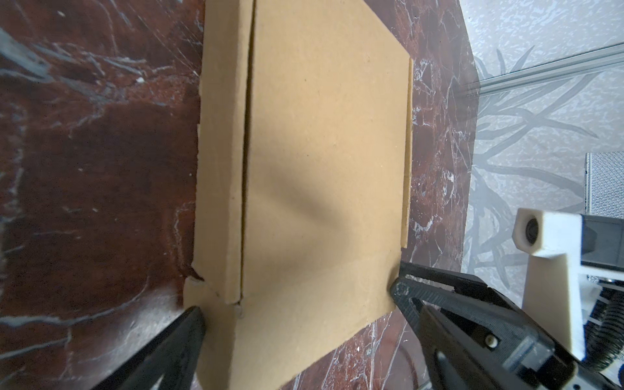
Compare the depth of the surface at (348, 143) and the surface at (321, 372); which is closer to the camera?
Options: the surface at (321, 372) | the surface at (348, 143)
the surface at (348, 143)
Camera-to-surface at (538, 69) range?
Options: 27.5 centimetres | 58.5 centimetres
58.5 centimetres
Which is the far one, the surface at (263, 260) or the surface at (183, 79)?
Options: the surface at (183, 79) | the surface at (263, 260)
the surface at (183, 79)
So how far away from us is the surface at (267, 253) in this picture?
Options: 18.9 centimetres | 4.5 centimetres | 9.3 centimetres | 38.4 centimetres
9.3 centimetres
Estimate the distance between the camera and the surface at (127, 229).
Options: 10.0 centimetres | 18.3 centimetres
10.0 centimetres
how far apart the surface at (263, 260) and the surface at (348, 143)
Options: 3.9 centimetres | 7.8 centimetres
7.8 centimetres
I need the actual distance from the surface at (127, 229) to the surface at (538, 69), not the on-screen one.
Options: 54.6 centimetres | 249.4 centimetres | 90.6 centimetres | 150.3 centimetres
90.6 centimetres
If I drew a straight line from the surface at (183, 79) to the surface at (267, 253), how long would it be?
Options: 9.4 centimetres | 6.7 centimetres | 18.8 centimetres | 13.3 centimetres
9.4 centimetres
